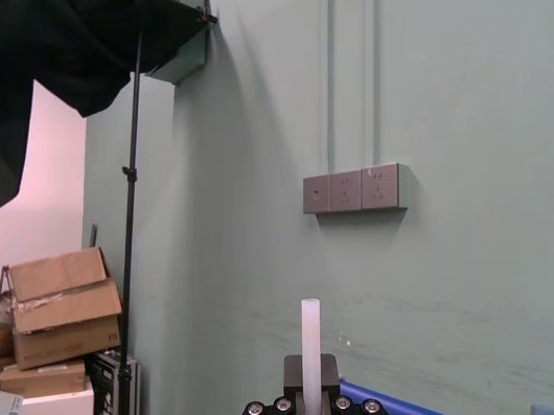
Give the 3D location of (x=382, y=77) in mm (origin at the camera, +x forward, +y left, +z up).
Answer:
(867, -220, 272)

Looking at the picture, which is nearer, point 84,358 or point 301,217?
point 301,217

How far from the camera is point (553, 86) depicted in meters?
0.62

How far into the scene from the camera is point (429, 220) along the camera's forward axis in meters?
0.77

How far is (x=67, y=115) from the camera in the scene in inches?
98.21

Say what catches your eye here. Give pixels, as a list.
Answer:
- rod (310,351)

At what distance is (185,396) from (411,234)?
1.07m

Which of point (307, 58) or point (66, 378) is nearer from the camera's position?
point (307, 58)

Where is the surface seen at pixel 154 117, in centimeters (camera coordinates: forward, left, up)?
(177.1, 52.3, 38.2)

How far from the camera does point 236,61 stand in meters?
1.30

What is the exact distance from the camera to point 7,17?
1031 mm

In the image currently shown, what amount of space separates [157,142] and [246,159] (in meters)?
0.66

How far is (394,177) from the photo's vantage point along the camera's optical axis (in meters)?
0.78

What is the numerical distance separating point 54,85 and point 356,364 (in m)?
1.08

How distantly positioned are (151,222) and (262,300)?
2.646 feet

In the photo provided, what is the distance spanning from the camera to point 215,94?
4.546ft

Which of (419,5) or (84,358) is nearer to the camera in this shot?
(419,5)

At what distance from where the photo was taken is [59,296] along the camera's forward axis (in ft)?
5.48
